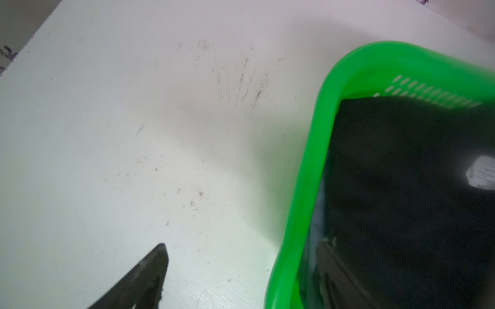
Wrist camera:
How far must I translate sideways so my jaws align with the green basket at (385, 68)? Give it in meters. Number only. Count right as positive.
=> 0.121
Determine if the end effector, advanced 0.05 meters along its pointing direction, would still be short of the green basket at (385, 68).
=> Yep
Vertical offset of the green basket at (385, 68) w.r.t. gripper axis, gripper frame. Give it in meters. Number only. Positive means down.
=> -0.081
